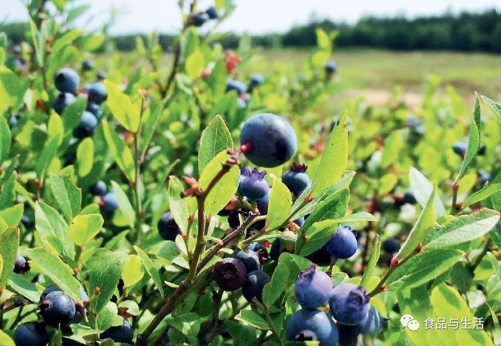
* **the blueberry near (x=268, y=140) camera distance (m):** 0.14
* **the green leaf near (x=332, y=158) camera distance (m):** 0.15
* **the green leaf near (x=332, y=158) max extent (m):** 0.02
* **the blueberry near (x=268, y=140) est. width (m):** 0.01
